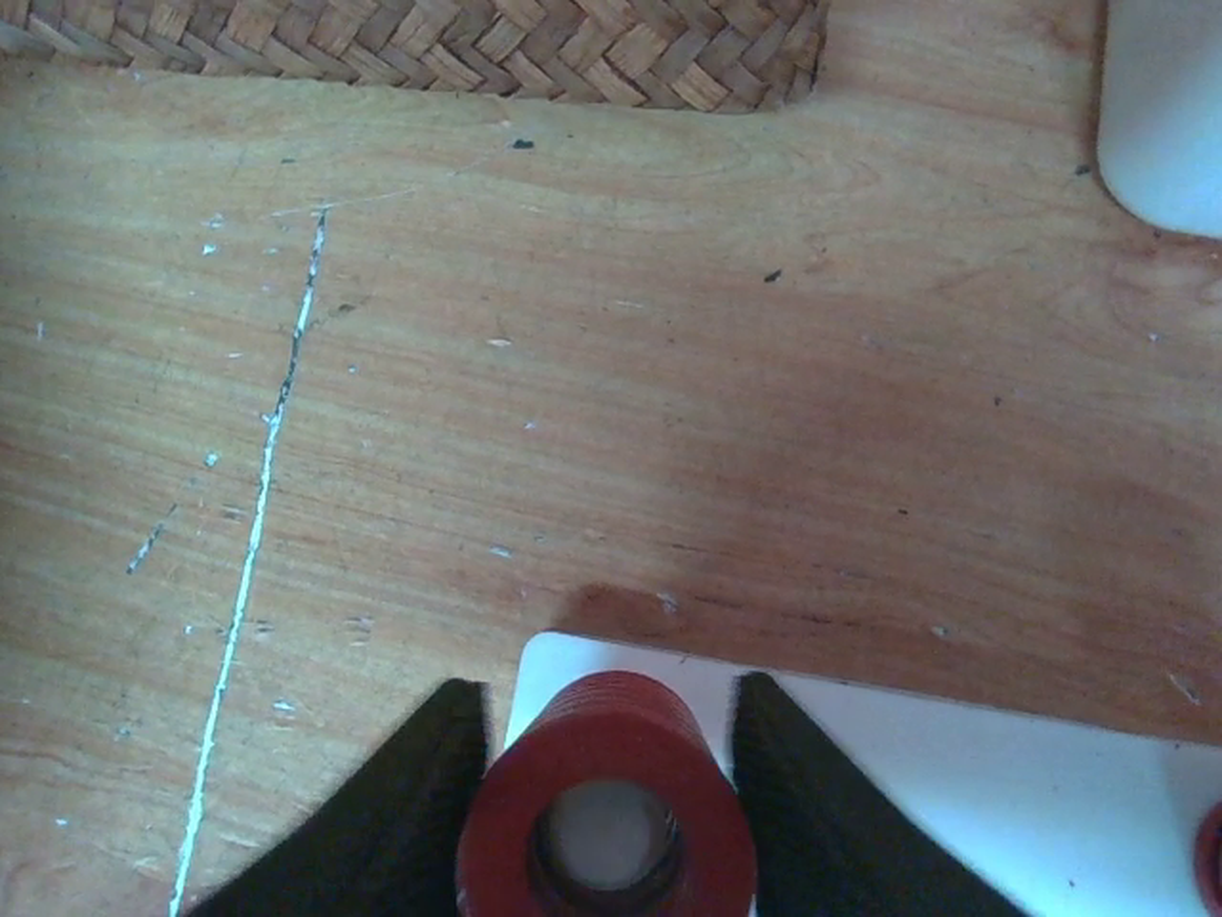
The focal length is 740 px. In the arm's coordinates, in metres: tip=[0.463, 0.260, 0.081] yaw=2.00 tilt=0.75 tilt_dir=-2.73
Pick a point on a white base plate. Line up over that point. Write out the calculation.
White base plate: at (1075, 816)
Where the gripper would land: (611, 710)
Gap right in the image ≈ 0.084 m
Gap up in the image ≈ -0.021 m
Image right, in the arm's axes = (cos(yaw), sin(yaw)) = (cos(2.00), sin(2.00)) = (-0.416, 0.909)
Image up, in the arm's axes = (-sin(yaw), cos(yaw)) = (-0.909, -0.416)
Move = gap right * image right + gap up * image up = 0.084 * (-0.416, 0.909) + (-0.021) * (-0.909, -0.416) = (-0.016, 0.085) m
Target = tip + move = (0.463, 0.260) + (-0.016, 0.085) = (0.447, 0.345) m
Length of the move = sqrt((-0.016)^2 + 0.085^2) = 0.086 m
Lined up to begin with (within 0.02 m)? 0.086 >= 0.02, so no
